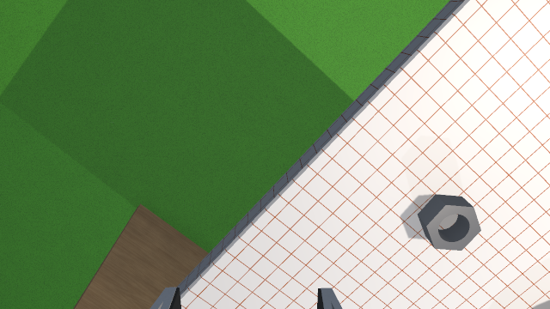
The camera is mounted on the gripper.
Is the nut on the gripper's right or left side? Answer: I'd say right.
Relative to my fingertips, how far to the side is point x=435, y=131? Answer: Roughly 13.2 centimetres to the right.
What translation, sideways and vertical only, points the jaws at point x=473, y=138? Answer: The offset is 16.3 centimetres to the right and 0.1 centimetres up.
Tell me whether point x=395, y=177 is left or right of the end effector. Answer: Point x=395, y=177? right.
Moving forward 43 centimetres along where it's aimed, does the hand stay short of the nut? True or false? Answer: false
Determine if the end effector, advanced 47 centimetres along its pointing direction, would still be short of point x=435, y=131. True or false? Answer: false
